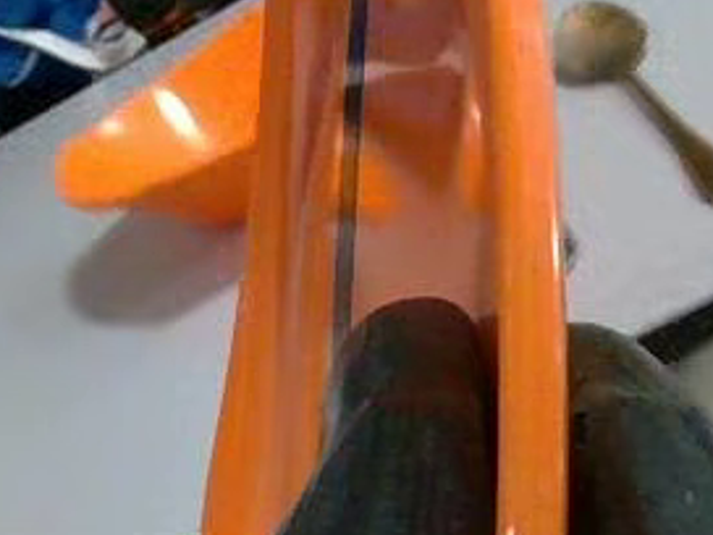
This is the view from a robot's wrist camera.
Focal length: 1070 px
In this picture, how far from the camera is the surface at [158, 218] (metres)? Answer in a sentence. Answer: It's 0.555 m away.
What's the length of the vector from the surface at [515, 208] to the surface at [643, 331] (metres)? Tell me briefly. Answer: About 0.224 m.
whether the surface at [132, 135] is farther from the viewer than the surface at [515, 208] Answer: Yes
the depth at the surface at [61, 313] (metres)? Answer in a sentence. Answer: Its depth is about 0.519 m.
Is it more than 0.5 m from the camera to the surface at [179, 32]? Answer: Yes
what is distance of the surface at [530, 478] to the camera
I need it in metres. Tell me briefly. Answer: Around 0.064 m.
